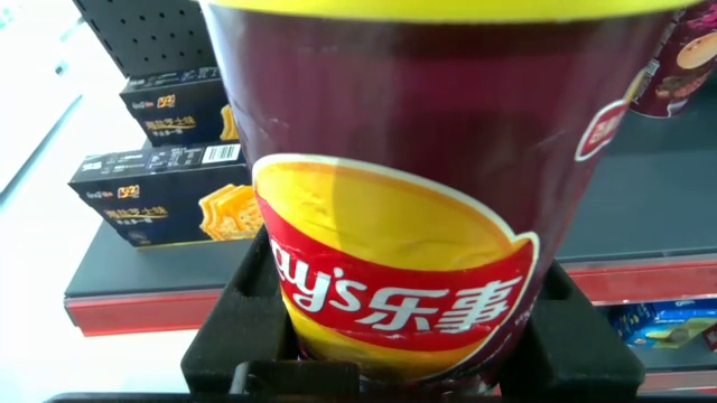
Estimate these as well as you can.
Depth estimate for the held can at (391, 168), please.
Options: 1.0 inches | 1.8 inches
1.8 inches
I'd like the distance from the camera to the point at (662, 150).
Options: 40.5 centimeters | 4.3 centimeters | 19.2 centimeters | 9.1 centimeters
40.5 centimeters
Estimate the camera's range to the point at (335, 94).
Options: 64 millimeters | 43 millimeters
43 millimeters
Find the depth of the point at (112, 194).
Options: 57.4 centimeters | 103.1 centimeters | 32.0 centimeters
32.0 centimeters
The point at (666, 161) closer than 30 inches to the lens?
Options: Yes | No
Yes
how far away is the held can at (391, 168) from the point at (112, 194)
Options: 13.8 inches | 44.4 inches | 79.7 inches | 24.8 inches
13.8 inches
